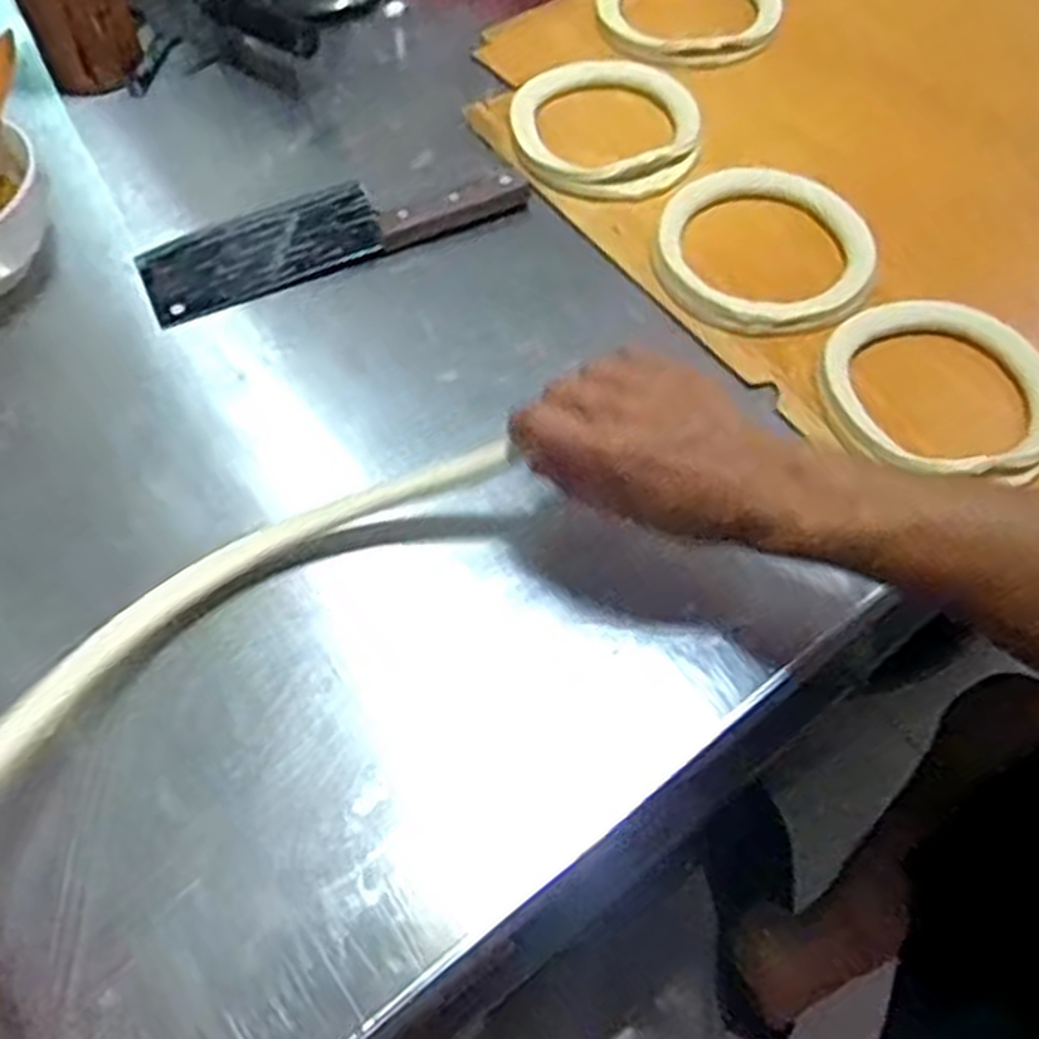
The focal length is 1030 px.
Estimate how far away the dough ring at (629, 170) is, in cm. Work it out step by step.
Edge pixels: (509, 129), (701, 129)
Physical size ≈ 14.8 cm
Size in the image = 701 - 509 = 192 px
Depth = focal length * physical size / size in the image = 1030 * 14.8 / 192 = 79.4 cm
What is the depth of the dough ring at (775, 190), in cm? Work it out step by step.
Edge pixels: (655, 250), (878, 250)
Physical size ≈ 15.6 cm
Size in the image = 878 - 655 = 223 px
Depth = focal length * physical size / size in the image = 1030 * 15.6 / 223 = 72.1 cm
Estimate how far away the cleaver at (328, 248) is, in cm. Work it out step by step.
Edge pixels: (146, 291), (510, 171)
Physical size ≈ 28.1 cm
Size in the image = sqrt((510 - 146)^2 + (291 - 171)^2) = 383 px
Depth = focal length * physical size / size in the image = 1030 * 28.1 / 383 = 75.6 cm
